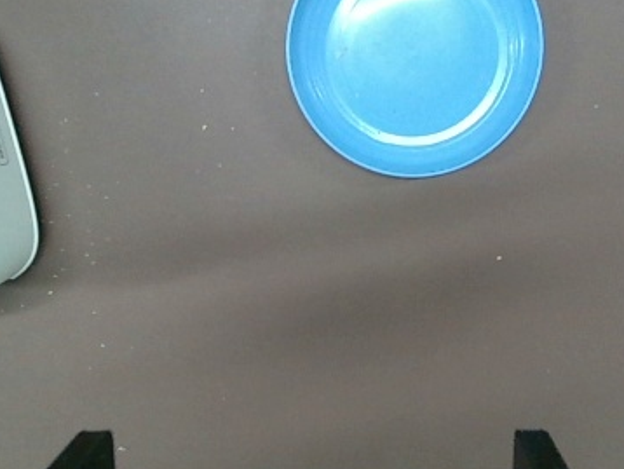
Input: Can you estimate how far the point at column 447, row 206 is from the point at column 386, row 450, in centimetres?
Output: Approx. 23.3cm.
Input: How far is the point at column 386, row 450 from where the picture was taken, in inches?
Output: Approx. 24.6in.
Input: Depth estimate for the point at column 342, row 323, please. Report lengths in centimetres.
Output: Approx. 59.6cm.
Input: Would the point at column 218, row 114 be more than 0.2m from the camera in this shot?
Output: Yep.
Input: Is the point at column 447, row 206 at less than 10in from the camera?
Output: Nope.
